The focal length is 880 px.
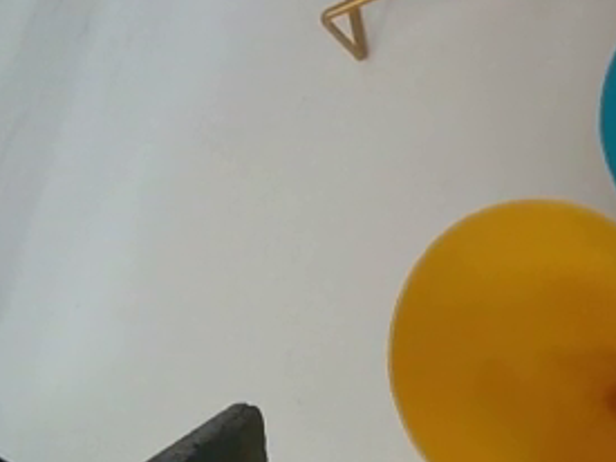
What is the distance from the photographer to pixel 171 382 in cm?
48.5

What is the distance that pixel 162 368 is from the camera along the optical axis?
0.491 m

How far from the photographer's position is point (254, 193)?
49.3 centimetres

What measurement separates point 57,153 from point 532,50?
0.305m

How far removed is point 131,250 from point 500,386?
30.7 cm

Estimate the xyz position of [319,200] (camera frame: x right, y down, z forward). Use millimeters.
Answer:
(7, -15, 469)

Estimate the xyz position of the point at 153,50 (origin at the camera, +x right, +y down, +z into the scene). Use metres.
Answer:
(-0.090, -0.107, 0.563)

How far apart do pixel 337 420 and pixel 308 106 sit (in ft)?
0.563

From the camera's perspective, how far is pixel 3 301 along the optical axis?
56.8 centimetres

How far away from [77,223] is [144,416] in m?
0.132

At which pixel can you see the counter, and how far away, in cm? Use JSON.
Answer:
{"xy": [81, 185], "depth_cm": 56.1}

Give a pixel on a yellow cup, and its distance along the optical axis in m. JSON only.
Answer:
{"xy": [534, 353], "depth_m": 0.278}

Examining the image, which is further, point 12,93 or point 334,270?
point 12,93

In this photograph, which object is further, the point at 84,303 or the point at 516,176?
the point at 84,303

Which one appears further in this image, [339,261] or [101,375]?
[101,375]

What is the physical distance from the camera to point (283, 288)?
0.465 m

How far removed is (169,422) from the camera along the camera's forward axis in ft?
1.568

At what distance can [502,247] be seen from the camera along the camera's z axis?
0.807 feet

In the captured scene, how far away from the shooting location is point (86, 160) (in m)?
0.566
